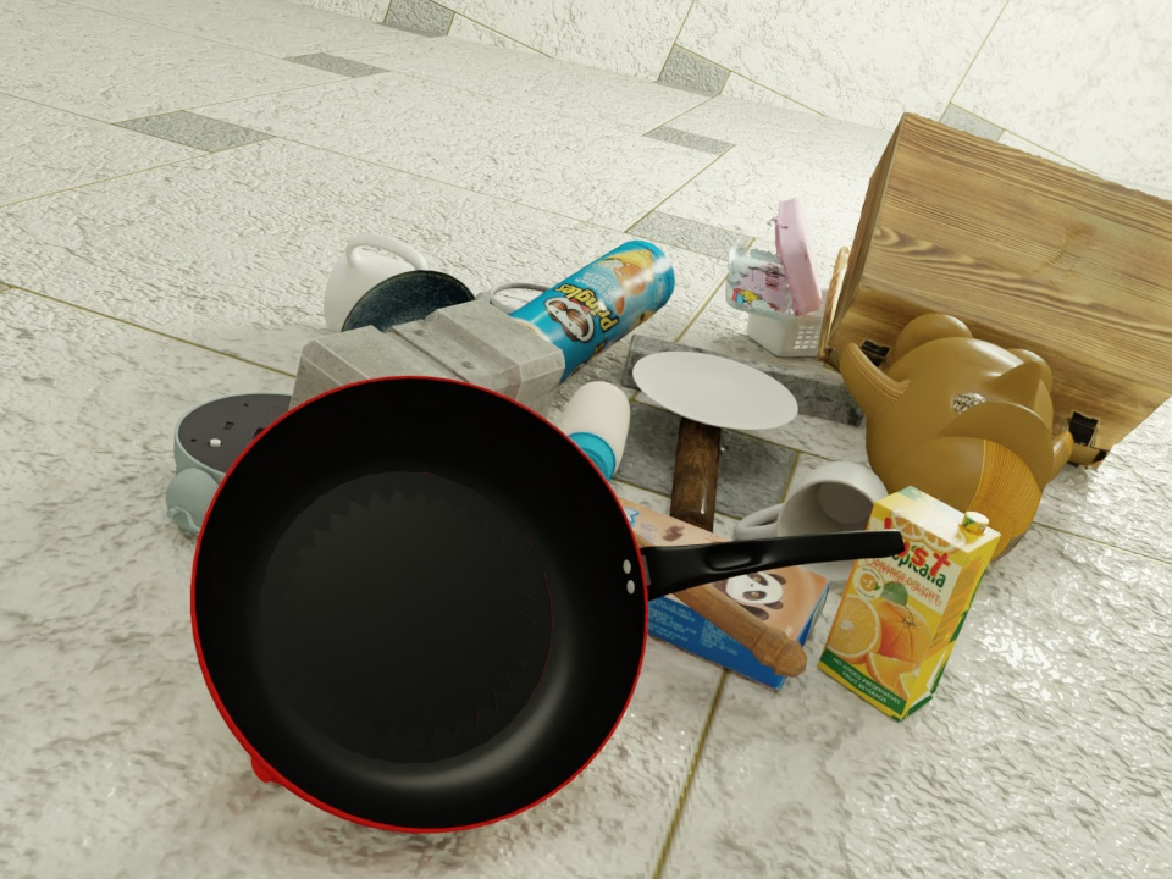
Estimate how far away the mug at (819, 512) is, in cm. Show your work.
Edge pixels: (736, 523), (848, 575)
Actual size parallel to the image plane: about 8.6 cm
Size in pixels = sqrt((848 - 736)^2 + (575 - 523)^2) = 123 px
Focal length: about 1120 px
Depth = focal length * actual size / size in pixels = 1120 * 8.6 / 123 = 78.3 cm
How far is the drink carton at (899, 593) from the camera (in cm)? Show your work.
Edge pixels: (944, 503), (865, 700)
Actual size parallel to the image plane: about 12.1 cm
Size in pixels = sqrt((944 - 865)^2 + (700 - 503)^2) = 212 px
Depth = focal length * actual size / size in pixels = 1120 * 12.1 / 212 = 63.9 cm
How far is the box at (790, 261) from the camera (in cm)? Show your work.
Edge pixels: (785, 199), (786, 315)
Actual size parallel to the image plane: about 11.8 cm
Size in pixels = sqrt((786 - 785)^2 + (315 - 199)^2) = 116 px
Depth = focal length * actual size / size in pixels = 1120 * 11.8 / 116 = 113.9 cm
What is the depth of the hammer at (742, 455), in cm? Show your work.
Edge pixels: (632, 424), (862, 424)
Actual size parallel to the image plane: about 18.2 cm
Size in pixels = 862 - 632 = 230 px
Depth = focal length * actual size / size in pixels = 1120 * 18.2 / 230 = 88.6 cm
